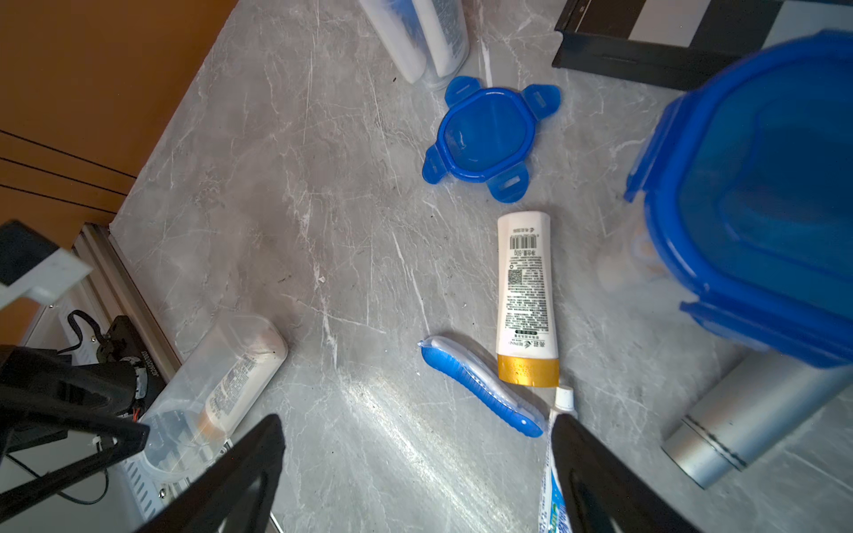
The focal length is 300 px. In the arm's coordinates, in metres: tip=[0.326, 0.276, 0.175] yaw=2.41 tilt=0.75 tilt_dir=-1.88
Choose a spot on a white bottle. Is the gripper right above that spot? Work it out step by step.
White bottle: pixel (528, 363)
Going straight down, the gripper lands at: (487, 369)
Offset right in the image: about 0.030 m
Offset up in the image: about 0.007 m
Image right, in the arm's axes = (cos(yaw), sin(yaw)) = (cos(2.41), sin(2.41)) = (-0.744, 0.668)
Image up, in the arm's axes = (-sin(yaw), cos(yaw)) = (-0.668, -0.744)
Move = offset right * image right + offset up * image up = 0.030 * (-0.744, 0.668) + 0.007 * (-0.668, -0.744) = (-0.027, 0.015) m
Goal = tip + move = (0.326, 0.276) + (-0.027, 0.015) = (0.299, 0.291) m
Length of the move = sqrt((-0.027)^2 + 0.015^2) = 0.031 m
Lined up (within 0.02 m)? 0.031 >= 0.02, so no
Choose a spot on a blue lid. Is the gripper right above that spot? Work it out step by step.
Blue lid: pixel (487, 130)
Going straight down, the gripper lands at: (487, 369)
Offset right in the image: about 0.008 m
Offset up in the image: about 0.189 m
Image right, in the arm's axes = (cos(yaw), sin(yaw)) = (cos(2.41), sin(2.41)) = (-0.744, 0.668)
Image up, in the arm's axes = (-sin(yaw), cos(yaw)) = (-0.668, -0.744)
Move = offset right * image right + offset up * image up = 0.008 * (-0.744, 0.668) + 0.189 * (-0.668, -0.744) = (-0.132, -0.135) m
Goal = tip + move = (0.326, 0.276) + (-0.132, -0.135) = (0.194, 0.141) m
Length of the move = sqrt((-0.132)^2 + (-0.135)^2) = 0.189 m
Lined up (within 0.02 m)? 0.189 >= 0.02, so no
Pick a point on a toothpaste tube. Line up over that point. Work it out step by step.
Toothpaste tube: pixel (552, 504)
Going straight down, the gripper lands at: (487, 369)
Offset right in the image: about 0.040 m
Offset up in the image: about -0.081 m
Image right, in the arm's axes = (cos(yaw), sin(yaw)) = (cos(2.41), sin(2.41)) = (-0.744, 0.668)
Image up, in the arm's axes = (-sin(yaw), cos(yaw)) = (-0.668, -0.744)
Move = offset right * image right + offset up * image up = 0.040 * (-0.744, 0.668) + (-0.081) * (-0.668, -0.744) = (0.024, 0.087) m
Goal = tip + move = (0.326, 0.276) + (0.024, 0.087) = (0.350, 0.363) m
Length of the move = sqrt(0.024^2 + 0.087^2) = 0.090 m
Lined up before the move (within 0.02 m)? 0.090 >= 0.02, so no
